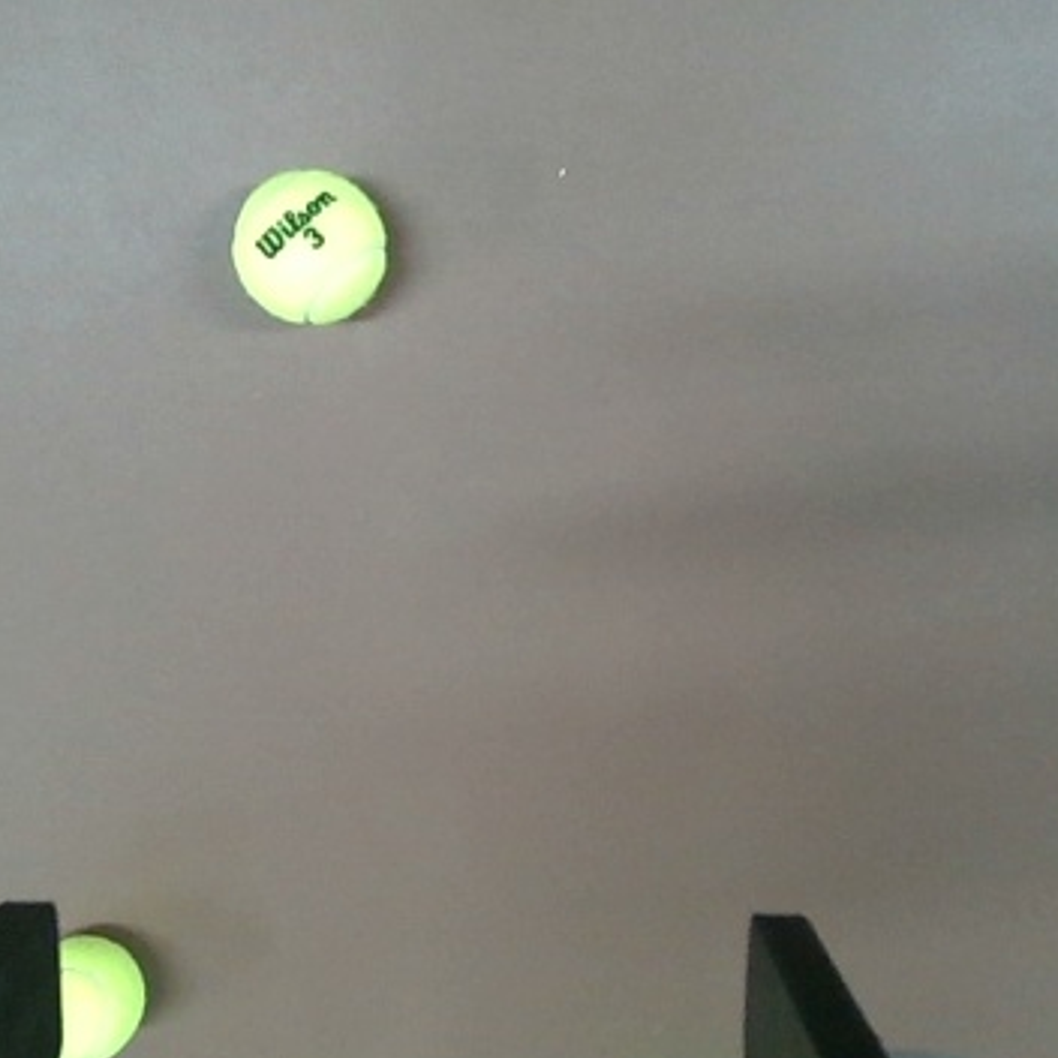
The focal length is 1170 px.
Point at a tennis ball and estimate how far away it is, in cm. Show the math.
Pixel: (311, 241)
Edge pixels: (232, 246), (386, 246)
Apparent size = 386 - 232 = 154 px
True size ≈ 6.7 cm
Distance = focal length · true size / apparent size = 1170 · 6.7 / 154 = 50.9 cm
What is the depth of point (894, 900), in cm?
65.6
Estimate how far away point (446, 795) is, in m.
0.64
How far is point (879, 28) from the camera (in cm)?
53.9
